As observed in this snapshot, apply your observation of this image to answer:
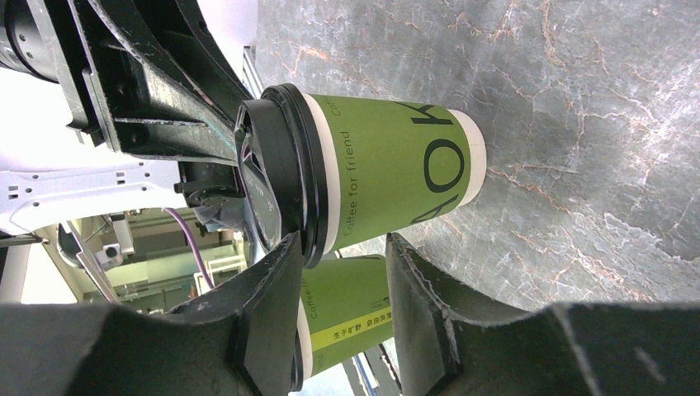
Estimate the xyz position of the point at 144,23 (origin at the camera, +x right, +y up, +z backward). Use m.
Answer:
(-0.100, 0.087, -0.174)

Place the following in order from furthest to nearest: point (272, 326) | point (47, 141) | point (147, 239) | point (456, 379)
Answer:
point (147, 239), point (47, 141), point (272, 326), point (456, 379)

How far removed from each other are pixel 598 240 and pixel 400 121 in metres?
0.099

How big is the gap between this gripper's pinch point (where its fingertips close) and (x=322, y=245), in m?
0.010

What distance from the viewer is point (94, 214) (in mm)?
436

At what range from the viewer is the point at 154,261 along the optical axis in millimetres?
5420

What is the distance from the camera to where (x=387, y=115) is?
6.62 inches

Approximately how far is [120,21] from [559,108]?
0.203 meters

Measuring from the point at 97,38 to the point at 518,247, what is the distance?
23.3 cm

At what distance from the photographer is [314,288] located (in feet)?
0.781

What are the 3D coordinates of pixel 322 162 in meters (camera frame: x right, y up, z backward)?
(-0.010, 0.014, -0.138)

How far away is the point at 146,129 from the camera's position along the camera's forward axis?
210 millimetres

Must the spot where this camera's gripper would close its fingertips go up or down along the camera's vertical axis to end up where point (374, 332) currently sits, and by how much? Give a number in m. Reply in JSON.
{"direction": "down", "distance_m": 0.077}

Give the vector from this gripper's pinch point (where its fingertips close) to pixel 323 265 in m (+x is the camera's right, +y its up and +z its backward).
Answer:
(-0.017, -0.032, -0.112)

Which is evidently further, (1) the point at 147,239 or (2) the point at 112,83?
(1) the point at 147,239

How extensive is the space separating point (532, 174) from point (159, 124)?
20.4 centimetres

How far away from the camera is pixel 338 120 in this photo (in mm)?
150

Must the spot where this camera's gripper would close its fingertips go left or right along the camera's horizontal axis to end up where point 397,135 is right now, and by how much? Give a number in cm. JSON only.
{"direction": "right", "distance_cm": 2.4}

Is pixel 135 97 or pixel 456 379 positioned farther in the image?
pixel 135 97

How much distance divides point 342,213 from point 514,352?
10.8cm

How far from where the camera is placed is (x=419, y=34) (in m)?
0.232

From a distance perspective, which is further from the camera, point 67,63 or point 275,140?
point 67,63

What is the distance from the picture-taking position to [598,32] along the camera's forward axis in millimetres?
138

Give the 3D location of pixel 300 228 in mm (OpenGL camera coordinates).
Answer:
(-19, -11, -141)

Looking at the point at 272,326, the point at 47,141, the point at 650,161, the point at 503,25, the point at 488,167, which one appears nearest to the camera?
the point at 272,326

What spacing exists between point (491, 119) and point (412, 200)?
0.067 meters

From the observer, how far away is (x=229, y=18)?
655 mm
